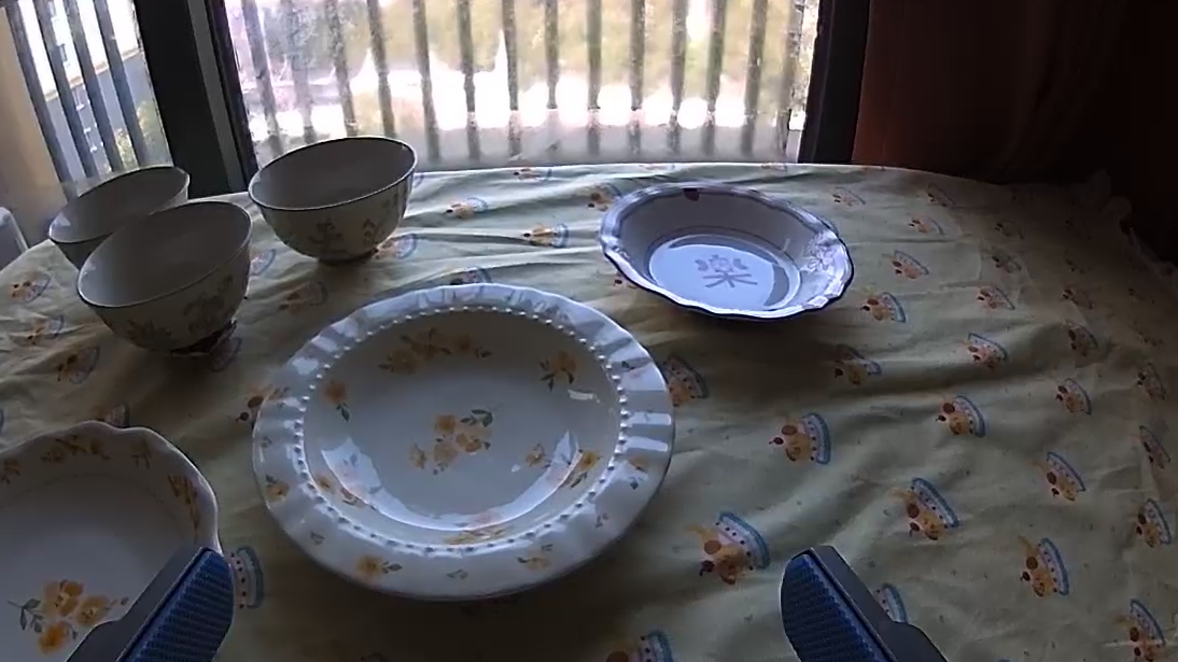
**Question:** After flipping this image so left swaps with right, is the yellow cloth at (1009, 409) on the right or left?
A) right
B) left
**Answer:** B)

**Question:** To spot the yellow cloth at (1009, 409) near the end of an edge-to-edge sweep of the photo, should the sweep begin at the left or right edge?
A) left
B) right
**Answer:** A)

